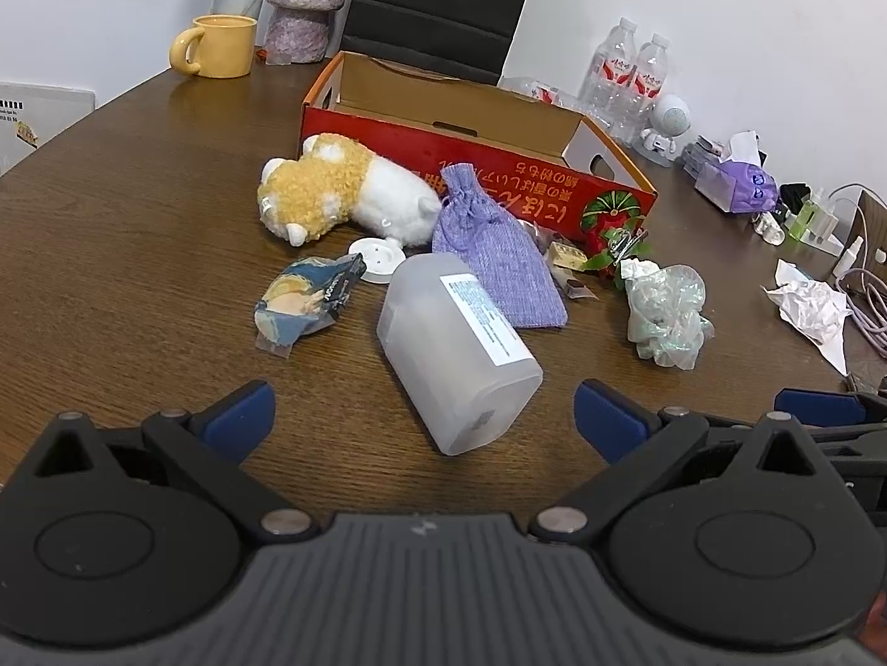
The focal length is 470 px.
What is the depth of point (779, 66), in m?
0.72
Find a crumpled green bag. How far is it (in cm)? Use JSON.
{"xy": [666, 315], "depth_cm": 30.0}
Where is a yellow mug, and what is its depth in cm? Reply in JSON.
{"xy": [216, 47], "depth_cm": 54.0}
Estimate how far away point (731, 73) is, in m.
0.75
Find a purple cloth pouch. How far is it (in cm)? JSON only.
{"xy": [496, 249], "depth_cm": 32.4}
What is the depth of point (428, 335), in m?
0.21
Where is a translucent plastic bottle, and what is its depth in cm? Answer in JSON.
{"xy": [458, 350], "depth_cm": 20.0}
